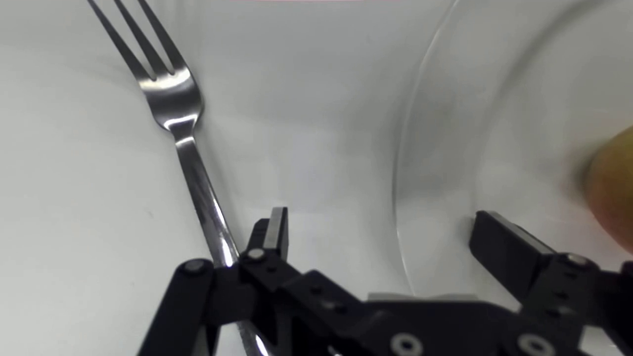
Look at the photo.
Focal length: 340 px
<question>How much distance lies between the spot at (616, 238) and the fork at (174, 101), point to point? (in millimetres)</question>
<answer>209 mm or so.</answer>
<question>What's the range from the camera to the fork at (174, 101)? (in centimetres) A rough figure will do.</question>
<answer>Close to 16 cm.</answer>
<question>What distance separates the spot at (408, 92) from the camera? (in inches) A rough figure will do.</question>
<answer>Close to 6 in.</answer>
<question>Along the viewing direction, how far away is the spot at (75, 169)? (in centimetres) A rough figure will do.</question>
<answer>The camera is 17 cm from the spot at (75, 169).</answer>
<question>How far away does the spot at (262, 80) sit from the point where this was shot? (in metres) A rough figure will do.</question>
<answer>About 0.16 m from the camera.</answer>
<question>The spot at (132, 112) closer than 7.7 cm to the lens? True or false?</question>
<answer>false</answer>
